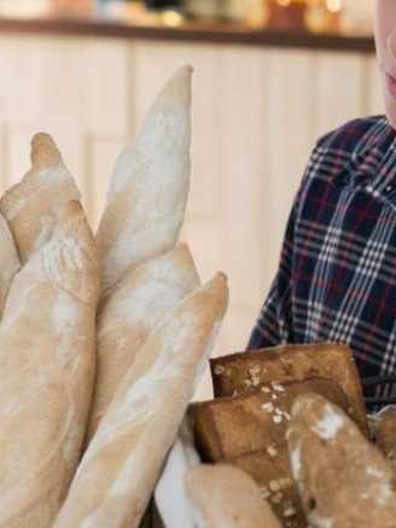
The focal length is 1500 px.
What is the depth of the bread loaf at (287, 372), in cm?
91.6
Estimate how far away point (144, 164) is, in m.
0.92
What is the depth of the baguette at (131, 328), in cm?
85.4
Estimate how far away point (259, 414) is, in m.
0.80
